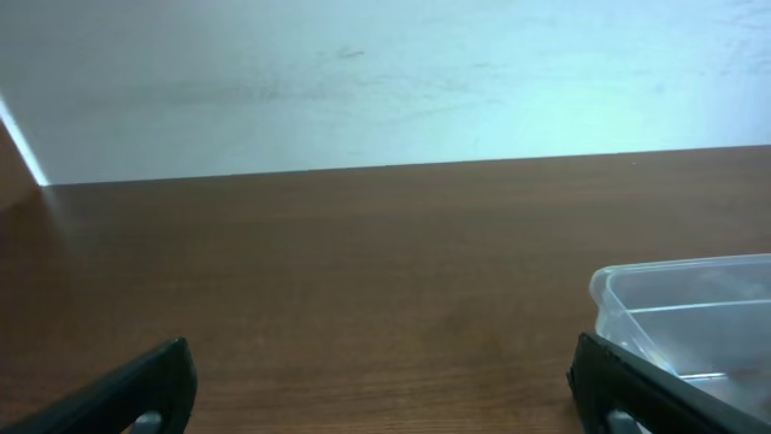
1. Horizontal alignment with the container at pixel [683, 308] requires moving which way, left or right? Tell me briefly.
Hmm, right.
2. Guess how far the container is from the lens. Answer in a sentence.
The camera is 24.3 cm from the container.
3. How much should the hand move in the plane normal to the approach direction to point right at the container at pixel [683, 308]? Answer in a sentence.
You'd move 18.6 cm right and 8.5 cm down.
